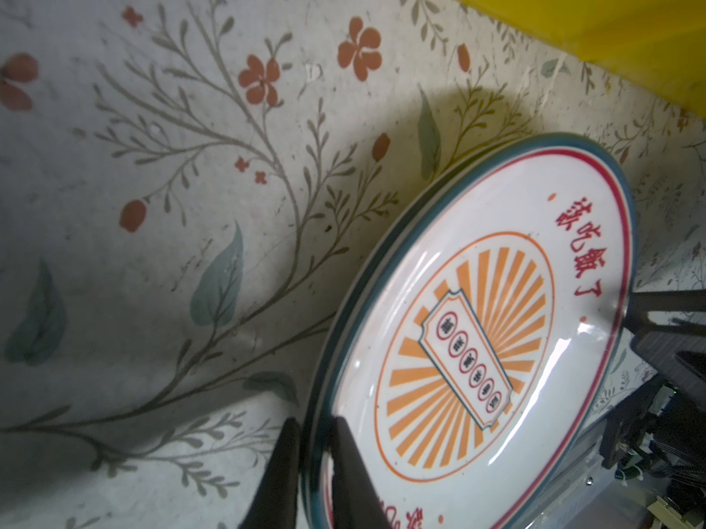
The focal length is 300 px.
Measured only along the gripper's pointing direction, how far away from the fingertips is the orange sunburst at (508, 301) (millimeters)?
Something like 62mm.

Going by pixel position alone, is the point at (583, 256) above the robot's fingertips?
Yes.

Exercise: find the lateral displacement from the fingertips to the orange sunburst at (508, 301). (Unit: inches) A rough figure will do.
I'd say 4in to the right.

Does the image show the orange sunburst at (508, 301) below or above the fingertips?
The orange sunburst at (508, 301) appears above the fingertips in the image.

